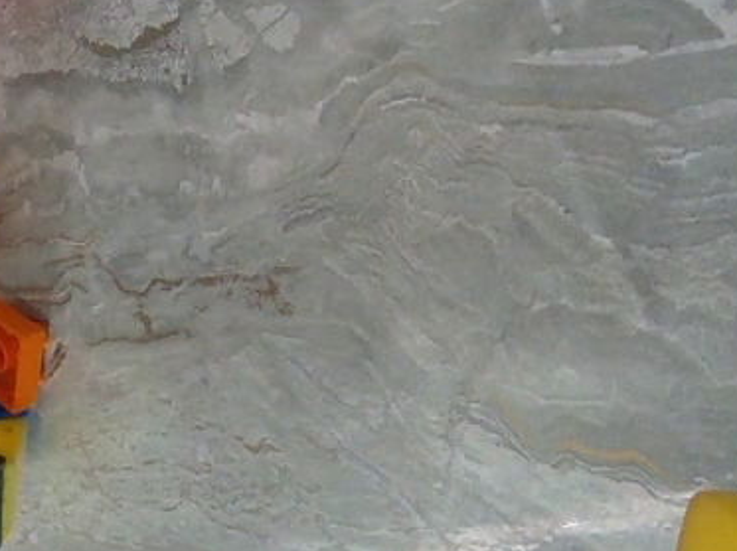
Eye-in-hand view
camera range to the spot at <344, 293> = 202 mm.
camera proximity the spot at <285, 453> vs the spot at <315, 78> = The spot at <315, 78>.
the spot at <356, 247> or the spot at <653, 160> nearer camera = The spot at <653, 160>.
the spot at <40, 26> behind the spot at <301, 216> (depth) = 31 mm.
